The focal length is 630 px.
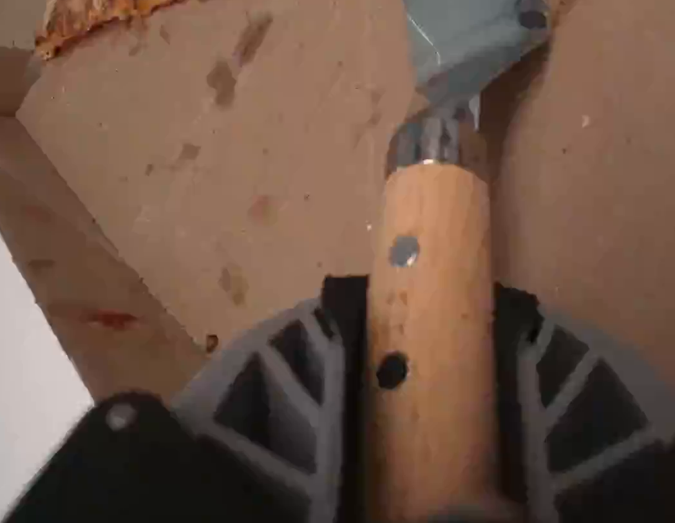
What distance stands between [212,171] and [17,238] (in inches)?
3.38

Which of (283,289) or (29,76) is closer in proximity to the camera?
(283,289)

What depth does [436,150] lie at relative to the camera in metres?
0.123

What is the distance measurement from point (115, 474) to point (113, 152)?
23.7 cm

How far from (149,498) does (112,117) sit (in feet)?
0.842

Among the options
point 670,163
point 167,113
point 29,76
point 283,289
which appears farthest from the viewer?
point 29,76

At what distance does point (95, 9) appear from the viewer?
314 mm

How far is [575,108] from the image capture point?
5.79 inches

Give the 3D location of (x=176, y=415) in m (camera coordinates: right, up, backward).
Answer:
(-0.022, -0.021, -0.091)

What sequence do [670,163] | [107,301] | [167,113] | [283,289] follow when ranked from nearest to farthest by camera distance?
[670,163] < [283,289] < [107,301] < [167,113]

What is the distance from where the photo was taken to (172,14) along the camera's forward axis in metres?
0.286

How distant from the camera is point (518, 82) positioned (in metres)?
0.159

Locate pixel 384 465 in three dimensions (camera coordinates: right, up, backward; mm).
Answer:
(7, -31, -101)

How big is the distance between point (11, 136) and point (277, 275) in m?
0.232

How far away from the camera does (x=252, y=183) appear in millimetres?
220

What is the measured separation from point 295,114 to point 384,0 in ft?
0.164

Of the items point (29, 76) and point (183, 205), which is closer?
point (183, 205)

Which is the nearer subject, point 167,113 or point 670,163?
point 670,163

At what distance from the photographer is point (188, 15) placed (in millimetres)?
277

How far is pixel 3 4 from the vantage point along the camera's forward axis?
463 millimetres

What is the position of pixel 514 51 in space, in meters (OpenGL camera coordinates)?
(0.043, 0.051, -0.146)

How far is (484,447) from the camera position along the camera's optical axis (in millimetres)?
100

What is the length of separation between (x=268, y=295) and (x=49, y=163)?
189 millimetres
